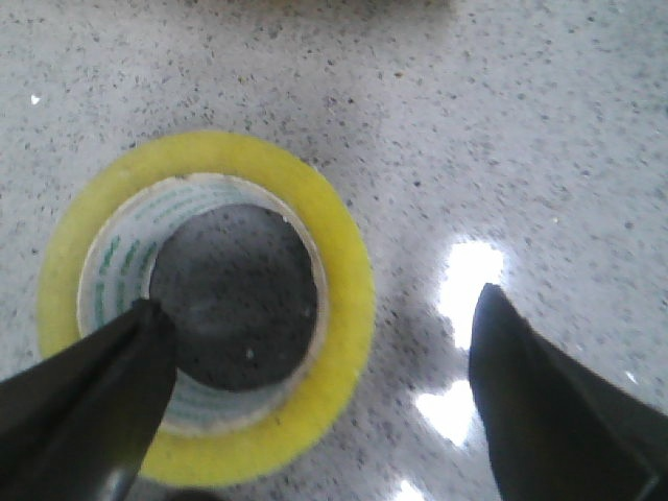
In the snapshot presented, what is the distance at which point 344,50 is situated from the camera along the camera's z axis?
0.223m

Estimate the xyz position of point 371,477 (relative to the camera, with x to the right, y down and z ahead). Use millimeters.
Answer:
(14, 97, 201)

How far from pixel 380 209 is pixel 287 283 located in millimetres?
50

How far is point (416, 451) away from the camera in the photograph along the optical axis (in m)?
0.201

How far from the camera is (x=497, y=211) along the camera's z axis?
21.0 cm

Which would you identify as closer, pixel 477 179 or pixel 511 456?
pixel 511 456

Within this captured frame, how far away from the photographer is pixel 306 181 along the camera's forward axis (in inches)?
6.64

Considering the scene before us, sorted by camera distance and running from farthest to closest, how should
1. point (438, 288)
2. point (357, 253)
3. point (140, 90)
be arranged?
point (140, 90) → point (438, 288) → point (357, 253)

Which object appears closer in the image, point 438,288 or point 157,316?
point 157,316

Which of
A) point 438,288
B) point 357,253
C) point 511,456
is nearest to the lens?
point 511,456

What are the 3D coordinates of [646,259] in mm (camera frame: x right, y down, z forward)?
(123, 13, 203)

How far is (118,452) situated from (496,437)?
6.8 centimetres

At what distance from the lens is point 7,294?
0.221 meters

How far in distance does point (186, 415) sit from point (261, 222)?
0.082m

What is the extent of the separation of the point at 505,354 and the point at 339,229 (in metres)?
0.079

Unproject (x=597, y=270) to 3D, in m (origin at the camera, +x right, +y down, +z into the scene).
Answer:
(0.104, 0.017, 0.204)

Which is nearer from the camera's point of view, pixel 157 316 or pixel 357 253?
pixel 157 316

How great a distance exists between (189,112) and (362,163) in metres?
0.079

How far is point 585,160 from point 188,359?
0.595ft

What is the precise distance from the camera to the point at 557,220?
0.208 meters

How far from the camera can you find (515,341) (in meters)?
0.094

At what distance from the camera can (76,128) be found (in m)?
0.228

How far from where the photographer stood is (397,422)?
203 millimetres
